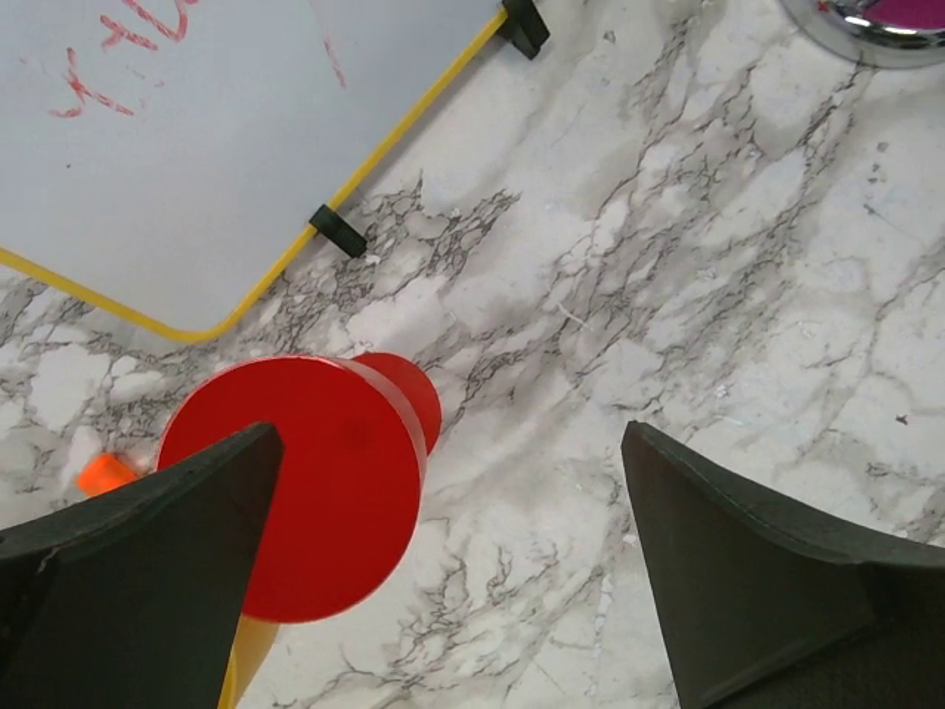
The remaining forward travel before the fingers are even with the orange cap is 3.3 inches.
To line up with the orange cap, the gripper must shift left.
